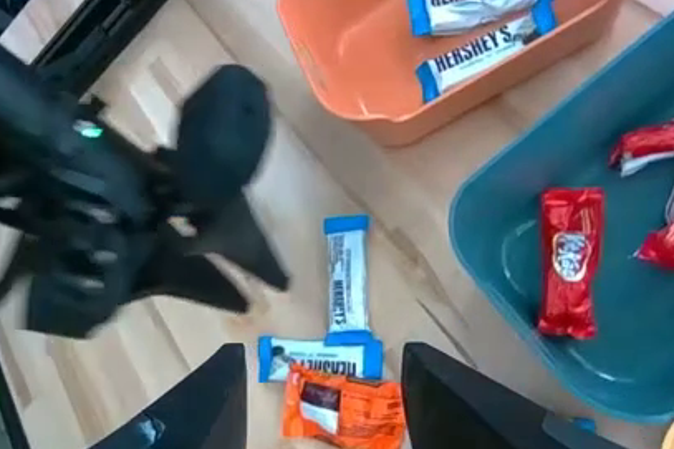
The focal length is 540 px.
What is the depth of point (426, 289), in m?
0.36
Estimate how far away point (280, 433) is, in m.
0.39
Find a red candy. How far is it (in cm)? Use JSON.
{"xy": [572, 207], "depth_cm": 31.4}
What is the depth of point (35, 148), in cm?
23.5
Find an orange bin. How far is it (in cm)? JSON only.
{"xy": [361, 53], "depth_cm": 41.3}
